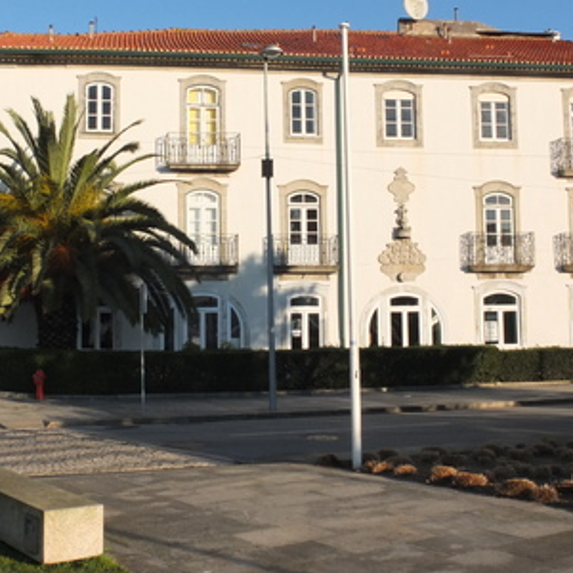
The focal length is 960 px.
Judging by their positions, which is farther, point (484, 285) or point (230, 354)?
point (484, 285)

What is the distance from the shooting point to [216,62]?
32.0 metres

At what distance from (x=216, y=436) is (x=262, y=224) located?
14.6m

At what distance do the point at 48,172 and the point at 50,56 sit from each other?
20.3 ft

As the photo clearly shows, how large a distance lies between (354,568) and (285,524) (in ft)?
6.02

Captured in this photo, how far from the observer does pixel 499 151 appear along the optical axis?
34347 millimetres

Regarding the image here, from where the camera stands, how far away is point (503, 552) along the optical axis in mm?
7983

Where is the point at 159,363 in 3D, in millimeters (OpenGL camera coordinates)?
(-3544, -2152, -26774)

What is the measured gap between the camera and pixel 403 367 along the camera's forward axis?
1190 inches

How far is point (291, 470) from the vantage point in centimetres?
1310

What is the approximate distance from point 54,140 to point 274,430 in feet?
38.2

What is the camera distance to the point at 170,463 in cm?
1439

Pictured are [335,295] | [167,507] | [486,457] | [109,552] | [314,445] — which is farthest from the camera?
[335,295]

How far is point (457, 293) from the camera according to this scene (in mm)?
33590

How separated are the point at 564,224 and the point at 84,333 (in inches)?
674

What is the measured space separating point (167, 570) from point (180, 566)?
159 millimetres

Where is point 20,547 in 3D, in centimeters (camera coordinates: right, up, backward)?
(-217, -212, -783)

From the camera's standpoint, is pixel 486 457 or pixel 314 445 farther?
pixel 314 445

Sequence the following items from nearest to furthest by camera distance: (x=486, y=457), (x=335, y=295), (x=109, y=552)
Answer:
1. (x=109, y=552)
2. (x=486, y=457)
3. (x=335, y=295)

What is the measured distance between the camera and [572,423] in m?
20.6

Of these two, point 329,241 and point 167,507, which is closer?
point 167,507

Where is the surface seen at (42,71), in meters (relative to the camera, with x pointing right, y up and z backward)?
(-7.97, 7.03, -30.90)

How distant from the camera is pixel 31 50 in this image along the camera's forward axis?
30496 mm
